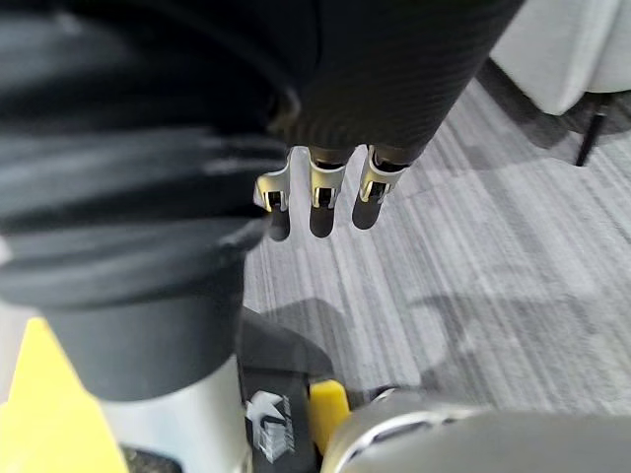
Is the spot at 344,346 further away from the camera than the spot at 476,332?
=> yes
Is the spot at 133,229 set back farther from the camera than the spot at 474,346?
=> no
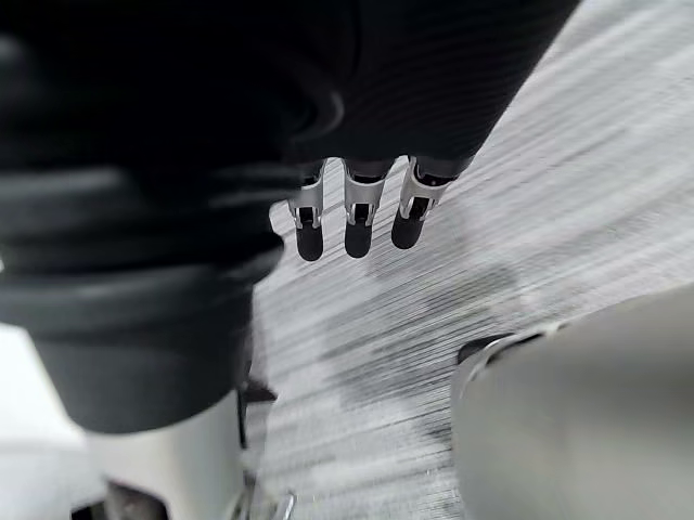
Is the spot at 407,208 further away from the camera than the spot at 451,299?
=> no
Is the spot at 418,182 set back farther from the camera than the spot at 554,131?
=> no
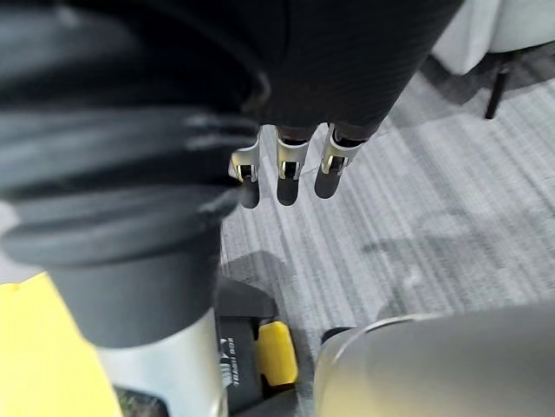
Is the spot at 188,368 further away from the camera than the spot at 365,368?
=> no
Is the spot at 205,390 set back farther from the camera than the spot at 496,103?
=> no
